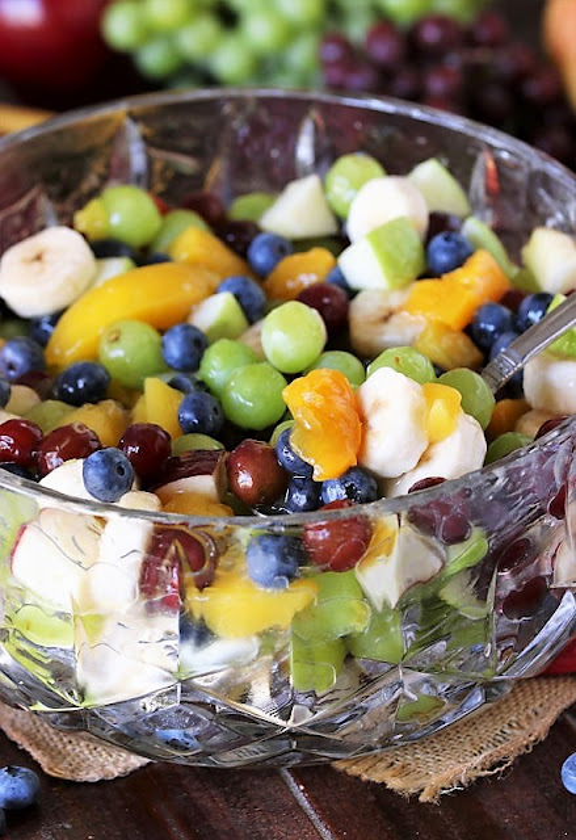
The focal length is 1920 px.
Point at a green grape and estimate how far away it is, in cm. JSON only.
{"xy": [131, 352], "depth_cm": 60.7}
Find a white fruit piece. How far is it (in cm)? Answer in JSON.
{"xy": [391, 423], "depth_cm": 53.6}
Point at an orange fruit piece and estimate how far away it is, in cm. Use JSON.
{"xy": [324, 421], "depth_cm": 53.6}
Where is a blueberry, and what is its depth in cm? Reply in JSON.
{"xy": [274, 559], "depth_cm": 49.6}
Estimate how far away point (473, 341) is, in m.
0.617
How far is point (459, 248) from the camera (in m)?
0.631
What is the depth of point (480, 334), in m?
0.611
